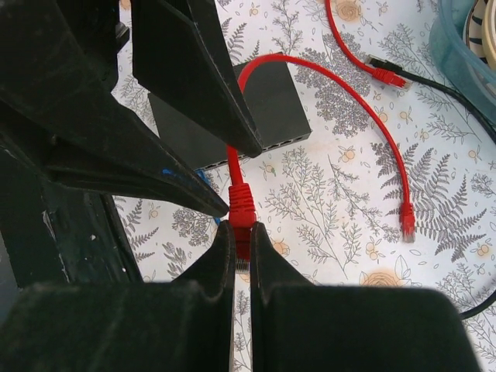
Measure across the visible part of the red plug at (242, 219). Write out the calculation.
Actual size ≈ 3.7 cm
Opposite edges: (242, 183), (242, 259)
Apparent size = 259 - 183 = 76 px
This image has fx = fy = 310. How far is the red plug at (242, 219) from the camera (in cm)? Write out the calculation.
Depth = focal length * actual size / apparent size = 310 * 3.7 / 76 = 15.1 cm
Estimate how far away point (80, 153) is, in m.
0.116
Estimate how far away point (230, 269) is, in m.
0.091
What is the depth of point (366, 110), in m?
0.350
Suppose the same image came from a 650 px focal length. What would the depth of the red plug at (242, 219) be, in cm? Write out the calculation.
Depth = focal length * actual size / apparent size = 650 * 3.7 / 76 = 31.6 cm
